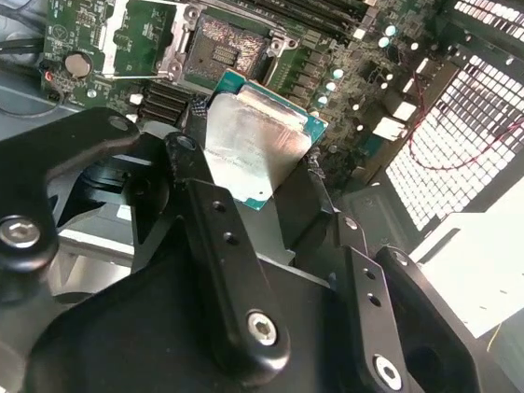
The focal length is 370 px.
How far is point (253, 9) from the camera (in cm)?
28.3
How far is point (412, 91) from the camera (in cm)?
30.2
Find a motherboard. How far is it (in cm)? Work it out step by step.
Pixel: (328, 24)
Endpoints: (44, 64), (413, 64)
Size in the image = 413 - 44 = 369 px
Actual size ≈ 30.2 cm
Distance from the camera = focal length × actual size / size in the image = 370 × 30.2 / 369 = 30.3 cm
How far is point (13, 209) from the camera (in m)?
0.065
